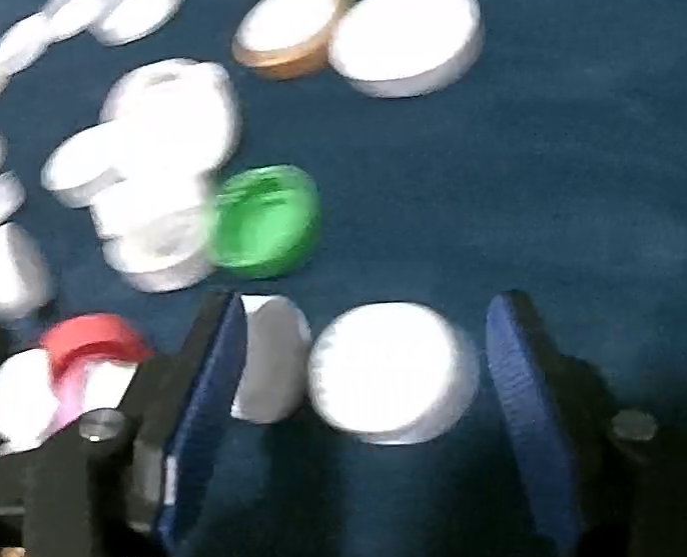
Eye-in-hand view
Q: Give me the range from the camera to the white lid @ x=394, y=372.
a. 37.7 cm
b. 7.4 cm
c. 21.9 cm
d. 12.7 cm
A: d
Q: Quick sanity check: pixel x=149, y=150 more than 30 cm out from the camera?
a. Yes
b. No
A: b
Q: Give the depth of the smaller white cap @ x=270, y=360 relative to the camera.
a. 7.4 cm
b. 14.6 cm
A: b
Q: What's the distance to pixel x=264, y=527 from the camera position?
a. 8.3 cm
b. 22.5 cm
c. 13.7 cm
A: c
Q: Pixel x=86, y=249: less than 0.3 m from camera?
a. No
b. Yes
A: b
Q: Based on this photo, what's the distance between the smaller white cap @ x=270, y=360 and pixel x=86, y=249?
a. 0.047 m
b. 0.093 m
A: b
